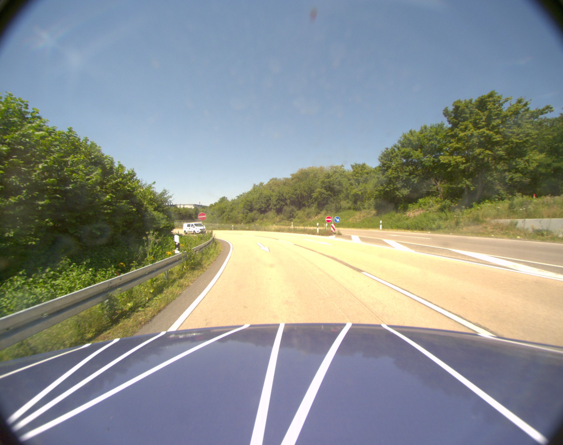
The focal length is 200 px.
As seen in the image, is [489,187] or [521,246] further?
[489,187]

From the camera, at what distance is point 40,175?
4.89 m

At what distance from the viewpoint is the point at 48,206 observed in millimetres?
5120

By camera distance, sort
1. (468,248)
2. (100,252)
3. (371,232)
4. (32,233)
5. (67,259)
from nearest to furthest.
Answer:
(32,233)
(67,259)
(100,252)
(468,248)
(371,232)

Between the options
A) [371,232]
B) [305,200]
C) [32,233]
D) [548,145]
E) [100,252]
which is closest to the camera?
[32,233]

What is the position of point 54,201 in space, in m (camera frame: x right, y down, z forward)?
(-6.00, -0.60, 5.19)

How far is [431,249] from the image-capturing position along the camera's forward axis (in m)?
9.43

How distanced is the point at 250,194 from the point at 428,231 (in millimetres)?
66639

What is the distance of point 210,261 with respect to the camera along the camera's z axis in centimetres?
874

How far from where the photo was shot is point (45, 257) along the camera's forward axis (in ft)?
19.2

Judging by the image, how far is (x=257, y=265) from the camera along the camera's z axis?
7.80 m

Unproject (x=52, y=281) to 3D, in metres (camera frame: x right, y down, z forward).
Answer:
(-5.53, 1.36, 4.76)

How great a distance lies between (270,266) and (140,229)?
27.3 ft

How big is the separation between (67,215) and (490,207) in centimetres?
2675

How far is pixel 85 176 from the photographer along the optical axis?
649 cm

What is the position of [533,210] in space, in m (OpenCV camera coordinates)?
(16.56, -0.97, 13.05)

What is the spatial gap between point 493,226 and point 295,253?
15.0m

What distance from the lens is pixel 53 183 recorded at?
5.49m

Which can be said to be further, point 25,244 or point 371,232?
point 371,232

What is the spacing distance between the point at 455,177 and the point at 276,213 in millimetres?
46247

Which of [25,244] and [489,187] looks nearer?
[25,244]

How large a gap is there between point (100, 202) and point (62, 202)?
0.89 metres

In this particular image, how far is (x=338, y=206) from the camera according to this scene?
1661 inches
